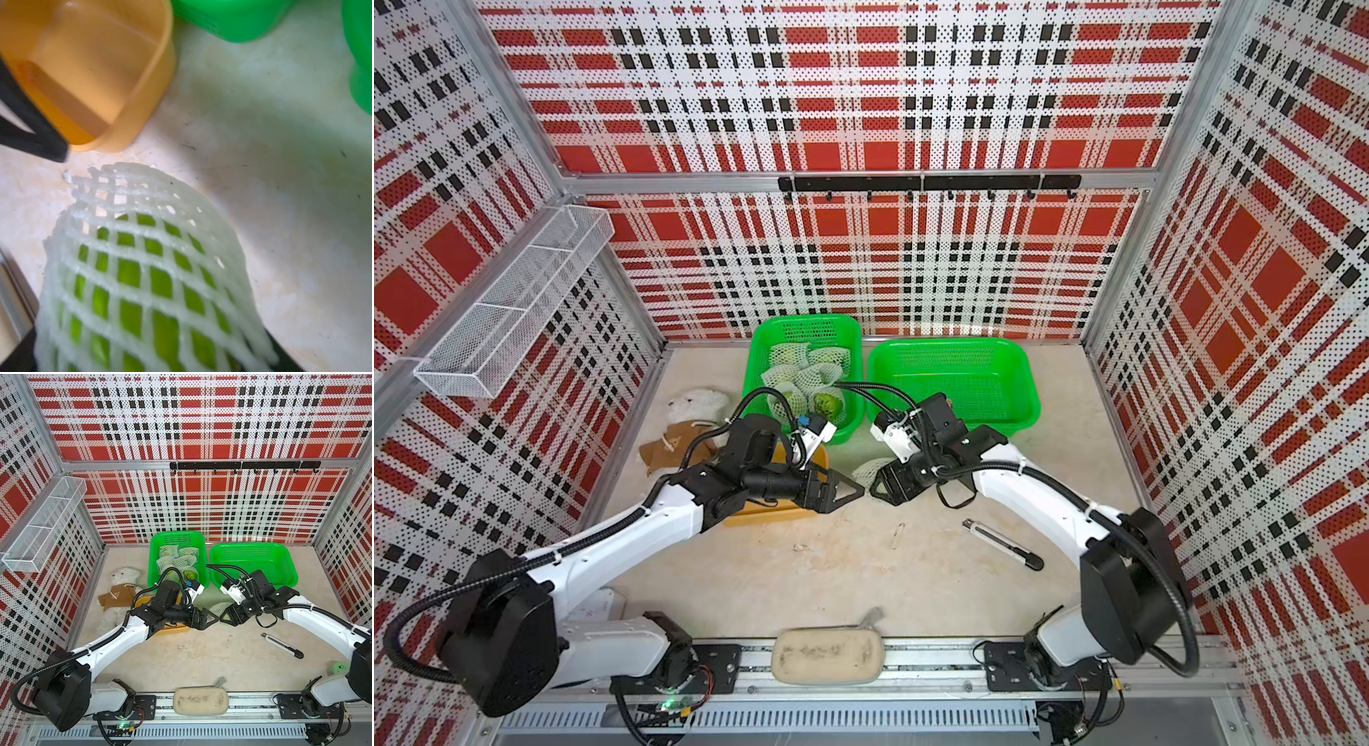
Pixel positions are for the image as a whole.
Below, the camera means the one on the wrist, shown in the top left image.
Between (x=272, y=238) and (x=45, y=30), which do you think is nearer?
(x=272, y=238)

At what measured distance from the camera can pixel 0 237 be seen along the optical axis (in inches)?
10.87

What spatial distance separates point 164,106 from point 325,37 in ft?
0.510

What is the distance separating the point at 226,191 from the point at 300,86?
11.2 centimetres

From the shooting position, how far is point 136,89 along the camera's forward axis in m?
0.181

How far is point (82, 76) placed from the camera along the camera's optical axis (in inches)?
10.51

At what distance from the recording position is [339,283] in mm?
206

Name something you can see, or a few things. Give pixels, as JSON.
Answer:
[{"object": "custard apple", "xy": [130, 291]}]

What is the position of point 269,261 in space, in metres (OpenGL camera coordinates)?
(0.072, -0.063, -0.216)

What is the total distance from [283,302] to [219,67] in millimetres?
219

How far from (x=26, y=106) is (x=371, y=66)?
0.174 m

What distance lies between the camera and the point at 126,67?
0.839ft

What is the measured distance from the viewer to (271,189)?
22.1cm

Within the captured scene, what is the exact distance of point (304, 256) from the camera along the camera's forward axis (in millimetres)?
212

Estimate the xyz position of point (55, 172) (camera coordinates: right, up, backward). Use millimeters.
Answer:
(-181, 18, -267)

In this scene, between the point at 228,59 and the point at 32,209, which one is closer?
the point at 228,59

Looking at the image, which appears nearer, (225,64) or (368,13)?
(368,13)

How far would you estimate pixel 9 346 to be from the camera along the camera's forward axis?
0.208 metres
